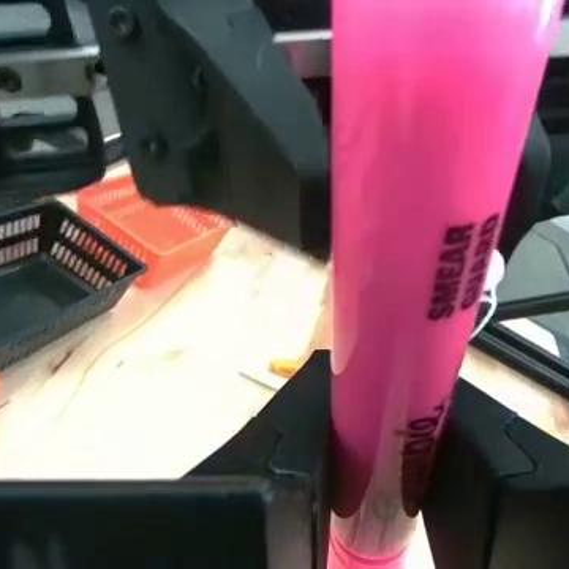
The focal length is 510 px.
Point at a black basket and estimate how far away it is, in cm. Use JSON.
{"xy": [16, 285], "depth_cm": 43.3}
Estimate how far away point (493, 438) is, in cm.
6.8
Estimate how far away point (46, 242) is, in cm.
46.5
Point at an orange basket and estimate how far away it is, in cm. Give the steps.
Location: (158, 222)
Opposite edges: (122, 176), (195, 269)
Apparent size = sqrt((195 - 122)^2 + (269 - 176)^2) = 118 px
Actual size: about 12.6 cm
Distance = focal length * actual size / apparent size = 510 * 12.6 / 118 = 54.5 cm
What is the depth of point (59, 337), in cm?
41.3
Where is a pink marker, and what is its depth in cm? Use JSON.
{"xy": [440, 237], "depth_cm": 5.2}
